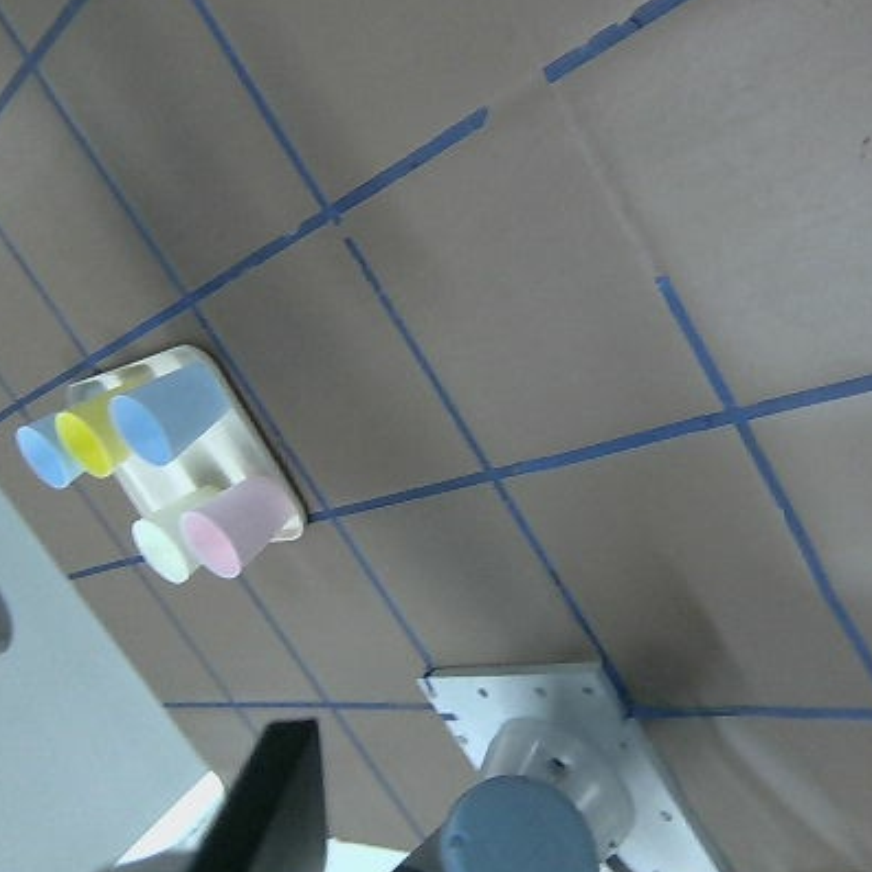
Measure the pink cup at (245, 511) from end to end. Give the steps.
Actual span ≈ 10.1 cm
Endpoints: (198, 556), (275, 484)
Apparent span = √((275 − 198)² + (556 − 484)²) = 105 px
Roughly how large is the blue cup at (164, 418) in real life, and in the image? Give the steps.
Actual span ≈ 10.1 cm
Endpoints: (125, 438), (222, 390)
Apparent span = √((222 − 125)² + (438 − 390)²) = 108 px
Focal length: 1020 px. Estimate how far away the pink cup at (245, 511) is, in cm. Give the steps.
Distance from the camera = focal length × actual span / apparent span = 1020 × 10.1 / 105 = 98.1 cm
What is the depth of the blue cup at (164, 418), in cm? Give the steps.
Distance from the camera = focal length × actual span / apparent span = 1020 × 10.1 / 108 = 95.4 cm
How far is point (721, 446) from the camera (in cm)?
66.8
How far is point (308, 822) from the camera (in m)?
0.14
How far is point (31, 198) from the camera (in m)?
1.00
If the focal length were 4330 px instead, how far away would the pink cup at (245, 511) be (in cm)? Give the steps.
Distance from the camera = focal length × actual span / apparent span = 4330 × 10.1 / 105 = 416.5 cm
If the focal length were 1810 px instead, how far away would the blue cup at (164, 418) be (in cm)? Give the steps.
Distance from the camera = focal length × actual span / apparent span = 1810 × 10.1 / 108 = 169.3 cm
